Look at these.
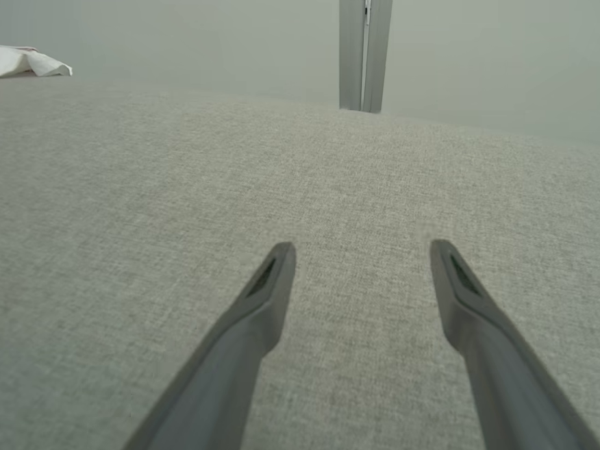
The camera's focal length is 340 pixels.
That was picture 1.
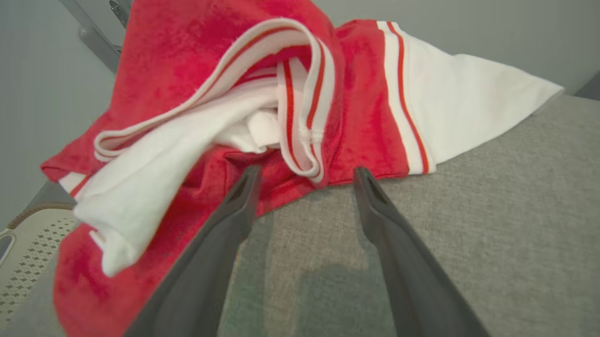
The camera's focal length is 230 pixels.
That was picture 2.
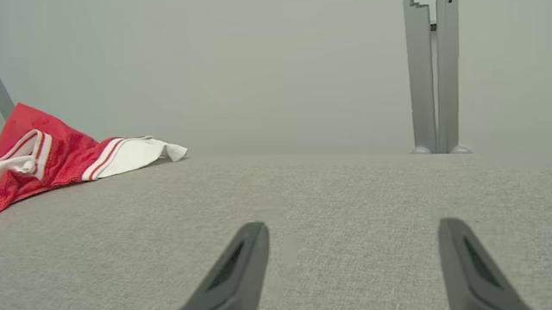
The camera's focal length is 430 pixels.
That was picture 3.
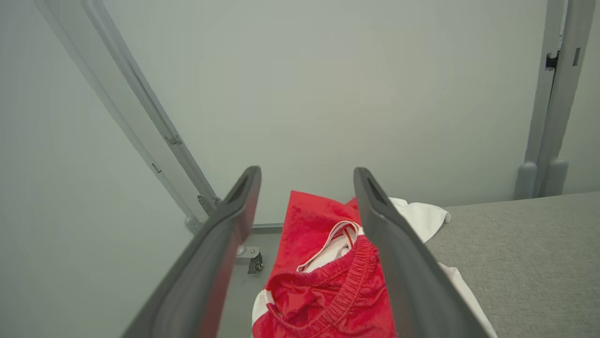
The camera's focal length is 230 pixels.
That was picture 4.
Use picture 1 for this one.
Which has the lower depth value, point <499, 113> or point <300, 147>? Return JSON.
{"value": "point <300, 147>"}

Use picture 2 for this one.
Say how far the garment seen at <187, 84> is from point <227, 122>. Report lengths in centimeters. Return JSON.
{"value_cm": 4.2}

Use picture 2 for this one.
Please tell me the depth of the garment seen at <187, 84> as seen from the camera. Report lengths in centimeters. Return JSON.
{"value_cm": 11.7}

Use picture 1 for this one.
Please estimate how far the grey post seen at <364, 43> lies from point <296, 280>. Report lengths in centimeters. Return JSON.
{"value_cm": 48.9}

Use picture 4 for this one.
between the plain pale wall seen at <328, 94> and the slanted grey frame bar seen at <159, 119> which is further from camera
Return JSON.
{"value": "slanted grey frame bar"}

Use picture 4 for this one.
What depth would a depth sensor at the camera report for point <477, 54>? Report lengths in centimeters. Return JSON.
{"value_cm": 45.2}

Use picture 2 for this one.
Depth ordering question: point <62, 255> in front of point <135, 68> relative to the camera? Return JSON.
{"value": true}

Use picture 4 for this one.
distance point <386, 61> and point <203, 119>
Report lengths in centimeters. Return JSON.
{"value_cm": 54.1}

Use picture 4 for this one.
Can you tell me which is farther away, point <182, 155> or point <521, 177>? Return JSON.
{"value": "point <182, 155>"}

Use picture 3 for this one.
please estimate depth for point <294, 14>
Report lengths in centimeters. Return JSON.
{"value_cm": 71.6}

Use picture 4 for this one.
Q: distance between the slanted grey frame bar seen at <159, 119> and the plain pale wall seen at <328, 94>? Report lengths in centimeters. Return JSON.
{"value_cm": 53.2}

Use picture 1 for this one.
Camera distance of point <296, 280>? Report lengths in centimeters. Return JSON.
{"value_cm": 13.6}

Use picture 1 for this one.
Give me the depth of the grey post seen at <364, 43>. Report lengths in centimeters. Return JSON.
{"value_cm": 50.8}

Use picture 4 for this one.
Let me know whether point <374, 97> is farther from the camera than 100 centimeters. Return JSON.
{"value": false}

